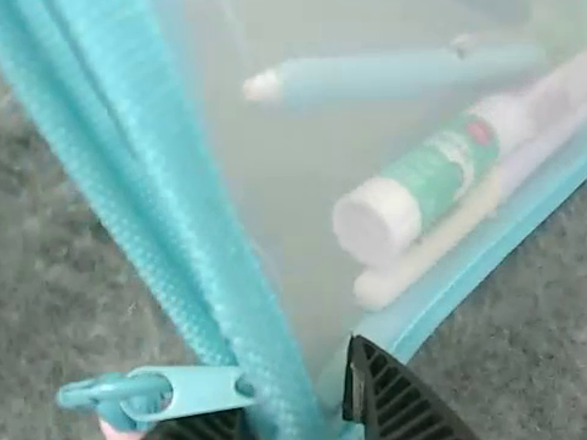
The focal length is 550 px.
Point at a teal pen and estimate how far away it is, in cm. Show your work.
Position in the image: (410, 73)
Edge pixels: (392, 52), (395, 98)
Apparent size = sqrt((395 - 392)^2 + (98 - 52)^2) = 46 px
True size: about 1.5 cm
Distance from the camera = focal length * true size / apparent size = 550 * 1.5 / 46 = 17.9 cm
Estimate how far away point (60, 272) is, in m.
0.190
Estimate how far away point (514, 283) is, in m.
0.218
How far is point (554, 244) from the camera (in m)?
0.223
